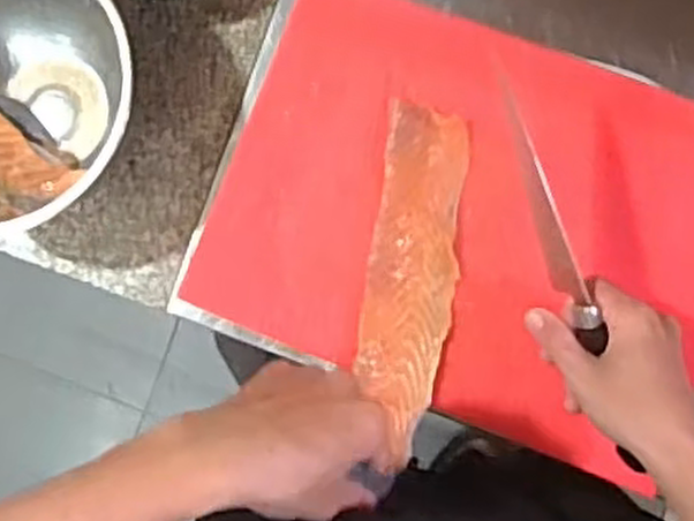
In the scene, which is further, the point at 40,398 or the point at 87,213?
the point at 40,398

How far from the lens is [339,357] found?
0.691 meters

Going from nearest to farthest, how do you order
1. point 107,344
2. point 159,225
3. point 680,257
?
point 680,257 → point 159,225 → point 107,344

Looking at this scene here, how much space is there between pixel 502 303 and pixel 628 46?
0.734 ft

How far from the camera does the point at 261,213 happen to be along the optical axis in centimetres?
70.7

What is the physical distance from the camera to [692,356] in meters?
0.665

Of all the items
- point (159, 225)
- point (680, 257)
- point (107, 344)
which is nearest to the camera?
point (680, 257)

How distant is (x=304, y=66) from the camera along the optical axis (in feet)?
2.320

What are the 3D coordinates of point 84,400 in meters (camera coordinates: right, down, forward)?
(-0.486, 0.259, 1.717)

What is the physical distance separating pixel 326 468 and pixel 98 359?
1.295 m

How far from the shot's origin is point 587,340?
605 millimetres

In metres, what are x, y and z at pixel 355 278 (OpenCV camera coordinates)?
(0.006, 0.013, 0.692)

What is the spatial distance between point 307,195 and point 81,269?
205mm

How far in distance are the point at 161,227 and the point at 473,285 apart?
257 millimetres

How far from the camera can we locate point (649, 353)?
570 mm

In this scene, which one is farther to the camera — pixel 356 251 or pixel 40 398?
pixel 40 398

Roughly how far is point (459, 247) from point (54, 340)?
123.8cm

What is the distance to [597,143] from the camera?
0.681 m

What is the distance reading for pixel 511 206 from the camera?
2.232 feet

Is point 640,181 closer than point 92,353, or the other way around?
point 640,181

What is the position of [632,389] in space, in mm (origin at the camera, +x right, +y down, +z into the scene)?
(175, 79, 569)

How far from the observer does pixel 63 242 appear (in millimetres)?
760

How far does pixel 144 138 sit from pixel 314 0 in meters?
0.179
